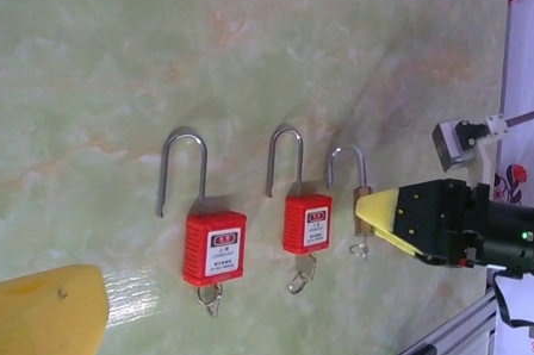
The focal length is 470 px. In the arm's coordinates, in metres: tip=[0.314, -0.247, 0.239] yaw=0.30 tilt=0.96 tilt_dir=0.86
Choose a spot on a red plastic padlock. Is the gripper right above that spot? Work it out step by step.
Red plastic padlock: pixel (308, 223)
Spot straight below the gripper: (6, 153)
Gap right in the image: about 0.207 m
Gap up in the image: about -0.076 m
Image right, in the arm's axes = (cos(yaw), sin(yaw)) = (cos(0.30), sin(0.30)) = (0.955, 0.296)
Image up, in the arm's axes = (-sin(yaw), cos(yaw)) = (-0.296, 0.955)
Move = gap right * image right + gap up * image up = 0.207 * (0.955, 0.296) + (-0.076) * (-0.296, 0.955) = (0.220, -0.011) m
New position = tip + move = (0.314, -0.247) + (0.220, -0.011) = (0.534, -0.258) m
Distance to move = sqrt(0.220^2 + (-0.011)^2) = 0.220 m
Lined up (within 0.02 m)? 0.220 >= 0.02, so no
